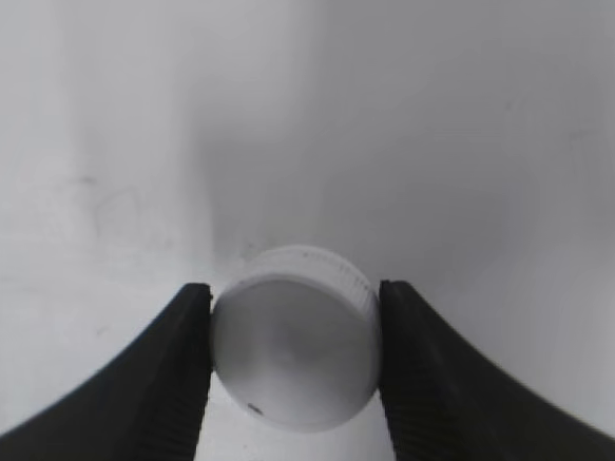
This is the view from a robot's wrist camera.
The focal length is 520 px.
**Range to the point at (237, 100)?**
About 12.5 centimetres

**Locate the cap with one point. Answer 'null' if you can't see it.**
(296, 328)

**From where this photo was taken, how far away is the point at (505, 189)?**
About 12.7 centimetres

